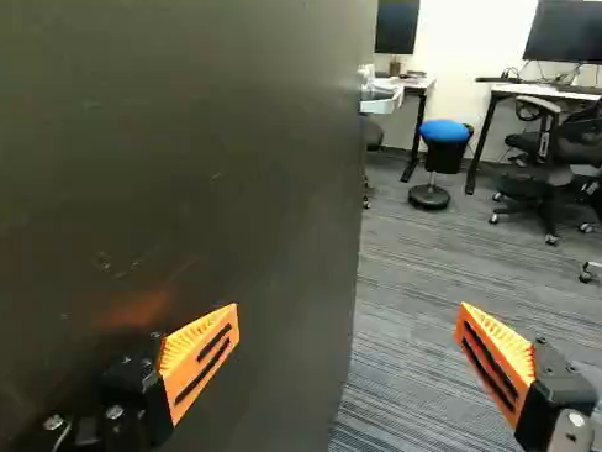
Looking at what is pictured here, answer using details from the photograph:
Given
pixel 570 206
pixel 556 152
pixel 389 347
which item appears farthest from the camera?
pixel 570 206

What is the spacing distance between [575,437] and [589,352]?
1.579 meters

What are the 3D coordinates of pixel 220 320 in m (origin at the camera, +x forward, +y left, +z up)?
(0.171, 0.046, -0.054)

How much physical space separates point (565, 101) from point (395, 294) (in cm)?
176.5

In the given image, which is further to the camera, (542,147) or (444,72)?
(444,72)

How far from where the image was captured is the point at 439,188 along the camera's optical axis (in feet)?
7.339

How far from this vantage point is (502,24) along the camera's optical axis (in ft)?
7.119

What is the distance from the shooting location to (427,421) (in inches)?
36.38

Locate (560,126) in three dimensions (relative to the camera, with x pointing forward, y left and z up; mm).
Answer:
(1480, -1442, 560)

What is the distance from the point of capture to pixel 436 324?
1.262 metres

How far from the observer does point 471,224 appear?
1946 mm

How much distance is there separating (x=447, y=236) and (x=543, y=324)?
0.764m

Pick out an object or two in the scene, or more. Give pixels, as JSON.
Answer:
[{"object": "open door", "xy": [156, 158]}]

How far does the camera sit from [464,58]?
2.407m

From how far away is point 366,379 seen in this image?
107.4 centimetres

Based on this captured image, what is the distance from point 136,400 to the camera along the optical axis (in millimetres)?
112

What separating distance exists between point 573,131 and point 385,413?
5.786 ft

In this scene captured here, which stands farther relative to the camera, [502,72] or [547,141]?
[502,72]
